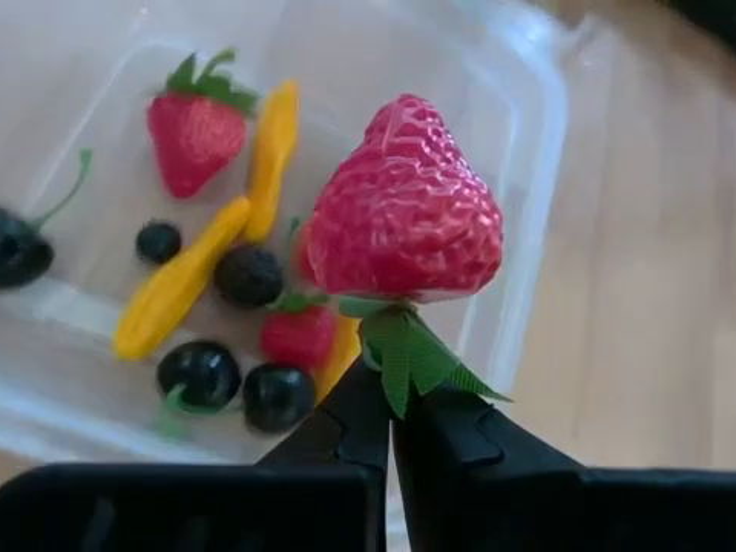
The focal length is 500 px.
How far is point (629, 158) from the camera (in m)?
0.30
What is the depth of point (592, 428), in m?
0.23
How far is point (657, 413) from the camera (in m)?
0.25
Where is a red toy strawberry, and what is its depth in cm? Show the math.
Location: (201, 109)
Edges: (165, 82), (234, 156)
Apparent size = √((234 - 165)² + (156 - 82)²) = 101 px
True size ≈ 3.3 cm
Distance = focal length · true size / apparent size = 500 · 3.3 / 101 = 16.3 cm
